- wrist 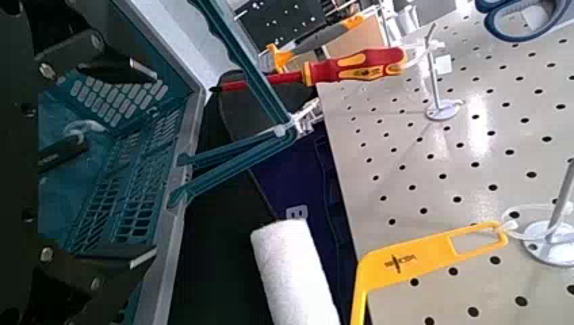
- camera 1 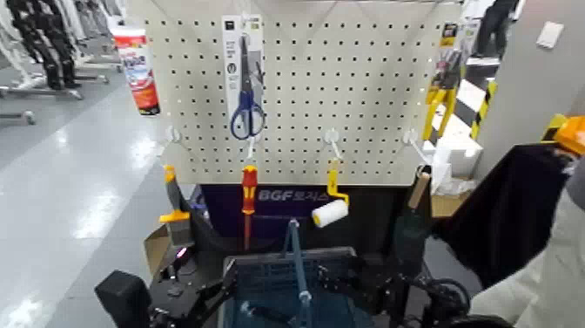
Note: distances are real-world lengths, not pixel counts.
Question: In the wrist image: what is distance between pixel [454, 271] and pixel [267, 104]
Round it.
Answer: 19 cm

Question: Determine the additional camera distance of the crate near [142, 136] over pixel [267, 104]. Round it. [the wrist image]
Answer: 15 cm

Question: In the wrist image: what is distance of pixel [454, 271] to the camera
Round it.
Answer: 22 cm

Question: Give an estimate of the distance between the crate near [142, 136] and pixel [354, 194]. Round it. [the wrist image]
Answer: 26 cm

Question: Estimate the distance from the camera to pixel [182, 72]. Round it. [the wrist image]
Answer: 35 cm

